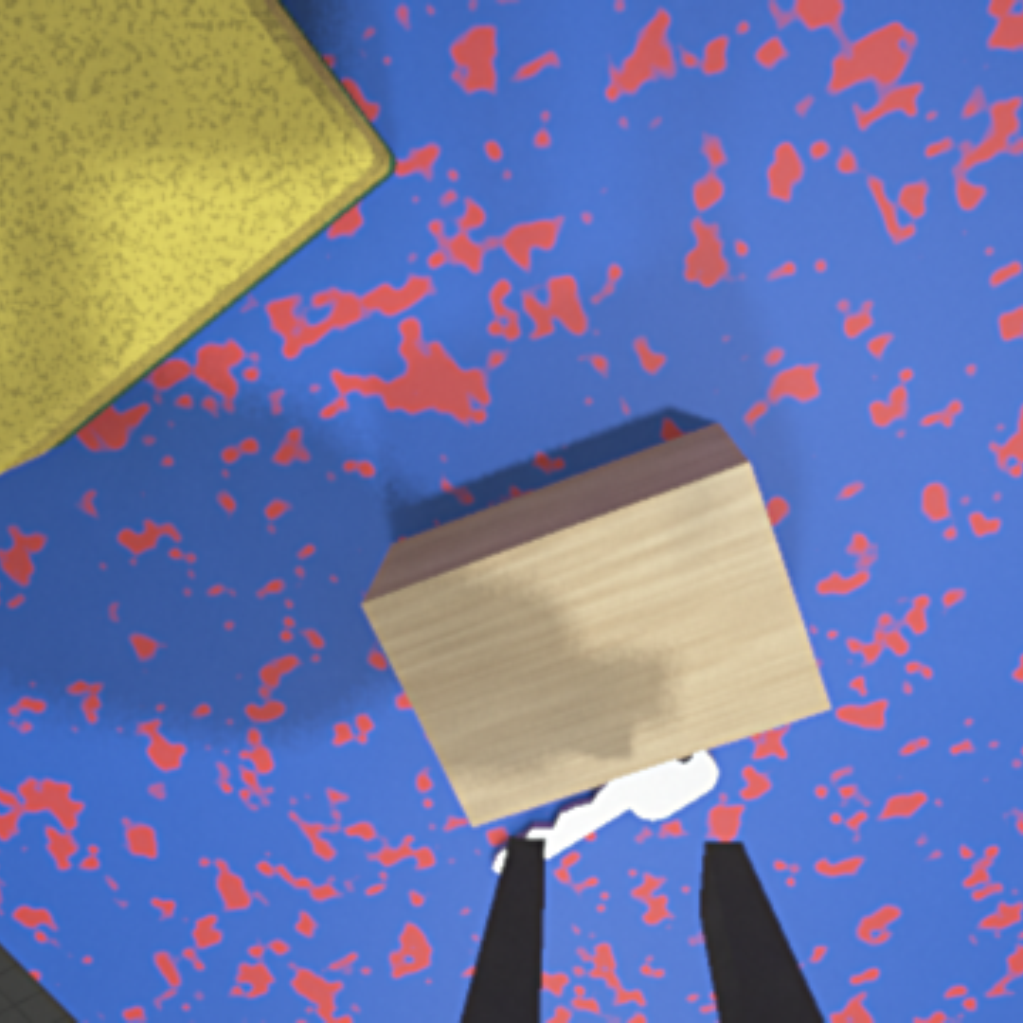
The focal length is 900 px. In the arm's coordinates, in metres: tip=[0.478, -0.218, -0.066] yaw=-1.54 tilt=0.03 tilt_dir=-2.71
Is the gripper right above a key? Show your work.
Key: at (620, 797)
Where the gripper would land: (610, 740)
Offset right in the picture ≈ 0.004 m
Offset up in the picture ≈ -0.030 m
Picture right, in the arm's axes = (cos(yaw), sin(yaw)) = (cos(-1.54), sin(-1.54)) = (0.031, -1.000)
Picture up, in the arm's axes = (-sin(yaw), cos(yaw)) = (1.000, 0.031)
Move = offset right × picture right + offset up × picture up = 0.004 × (0.031, -1.000) + (-0.030) × (1.000, 0.031) = (-0.030, -0.005) m
New position = tip + move = (0.478, -0.218) + (-0.030, -0.005) = (0.448, -0.223) m
Distance to move = √((-0.030)² + (-0.005)²) = 0.030 m
Lined up (within 0.02 m)? 0.030 ≥ 0.02, so no
